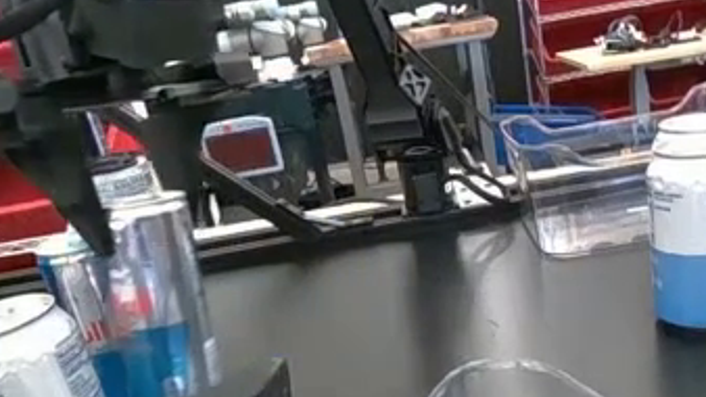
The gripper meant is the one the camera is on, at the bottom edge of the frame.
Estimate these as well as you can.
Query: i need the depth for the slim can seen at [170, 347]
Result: approx. 39.2 cm
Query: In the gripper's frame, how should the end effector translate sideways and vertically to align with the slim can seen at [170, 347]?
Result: 16.6 cm left; 12.7 cm down
